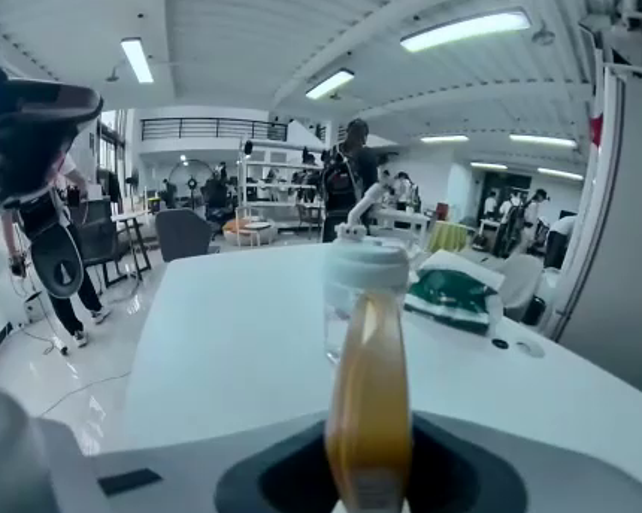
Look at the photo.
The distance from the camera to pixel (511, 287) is 30 inches.
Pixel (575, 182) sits 119 inches from the camera.
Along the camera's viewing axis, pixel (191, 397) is 8 inches out.
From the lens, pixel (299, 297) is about 17 inches away.
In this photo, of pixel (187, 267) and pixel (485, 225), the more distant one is pixel (485, 225).
